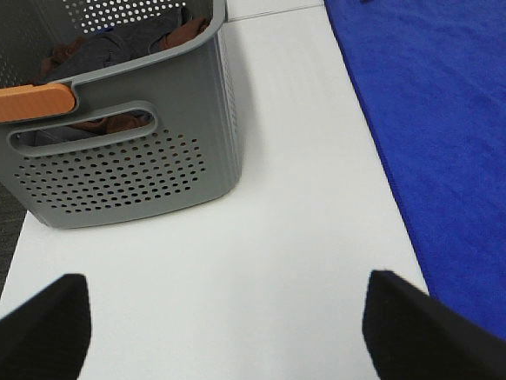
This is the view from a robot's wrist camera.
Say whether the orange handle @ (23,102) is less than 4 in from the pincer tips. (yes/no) no
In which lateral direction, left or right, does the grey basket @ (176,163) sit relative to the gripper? Aligning the TCP with the grey basket @ (176,163) requires a shift to the left.
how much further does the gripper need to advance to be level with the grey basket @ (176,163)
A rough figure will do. The gripper's remaining advance to be level with the grey basket @ (176,163) is 28 cm.
